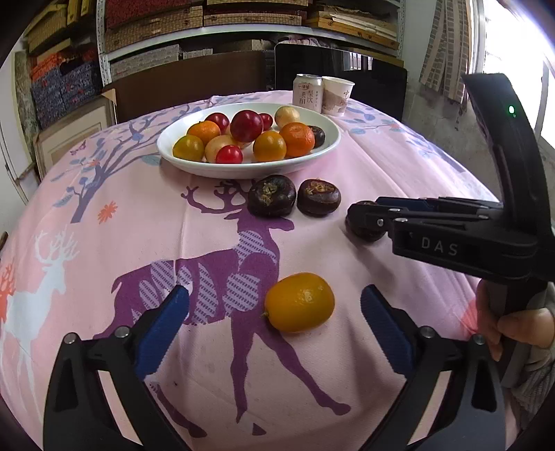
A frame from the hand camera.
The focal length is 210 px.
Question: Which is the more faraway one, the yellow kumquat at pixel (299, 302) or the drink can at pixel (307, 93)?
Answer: drink can

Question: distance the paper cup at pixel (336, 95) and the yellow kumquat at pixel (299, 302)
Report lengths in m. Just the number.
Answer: 0.431

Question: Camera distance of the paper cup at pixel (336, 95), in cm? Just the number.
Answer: 37.2

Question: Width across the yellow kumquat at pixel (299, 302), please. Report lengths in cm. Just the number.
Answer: 4.0

